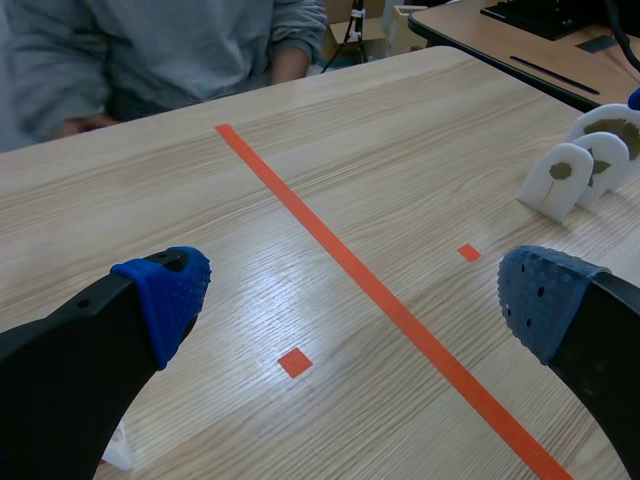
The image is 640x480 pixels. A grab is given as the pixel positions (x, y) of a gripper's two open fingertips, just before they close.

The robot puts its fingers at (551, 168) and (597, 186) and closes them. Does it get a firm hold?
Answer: No

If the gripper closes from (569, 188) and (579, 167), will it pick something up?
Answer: Yes

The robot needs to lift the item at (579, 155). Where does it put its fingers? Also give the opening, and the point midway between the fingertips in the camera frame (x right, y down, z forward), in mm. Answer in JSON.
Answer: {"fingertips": [[530, 159], [595, 185]], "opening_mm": 70, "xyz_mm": [260, -84, 425]}

